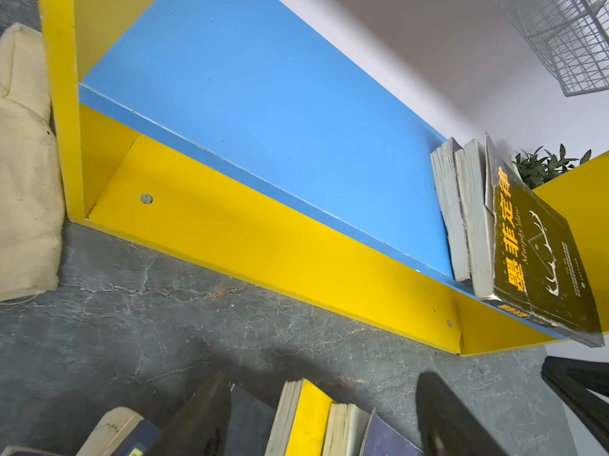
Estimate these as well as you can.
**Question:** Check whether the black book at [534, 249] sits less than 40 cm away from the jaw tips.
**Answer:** Yes.

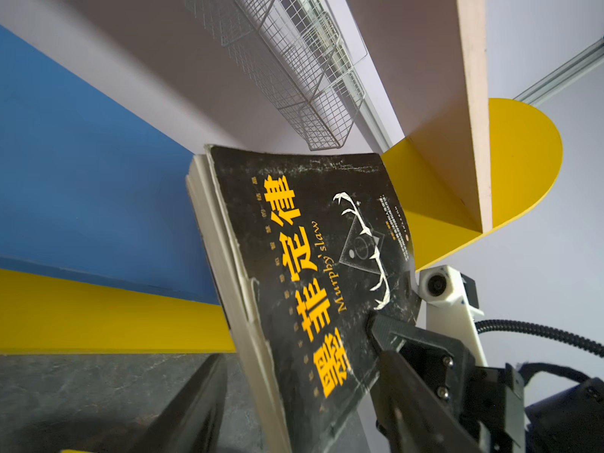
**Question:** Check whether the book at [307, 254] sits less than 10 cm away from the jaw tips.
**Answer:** Yes.

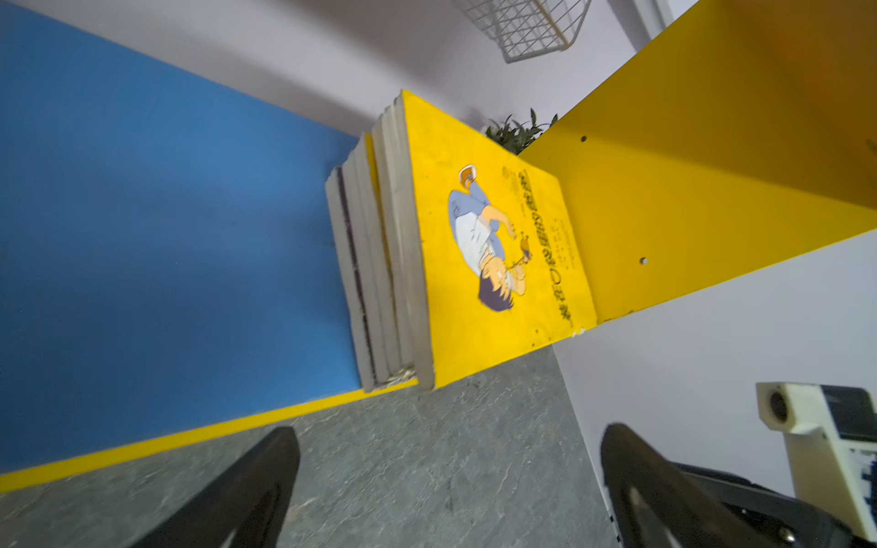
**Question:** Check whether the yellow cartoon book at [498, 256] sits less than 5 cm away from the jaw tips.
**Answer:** No.

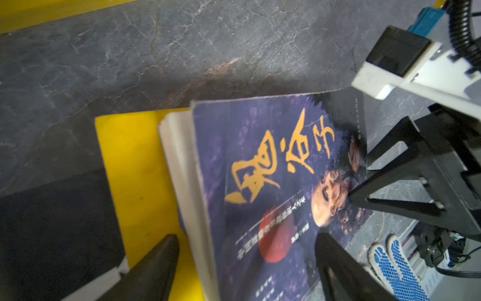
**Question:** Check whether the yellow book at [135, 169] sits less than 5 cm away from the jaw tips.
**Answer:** No.

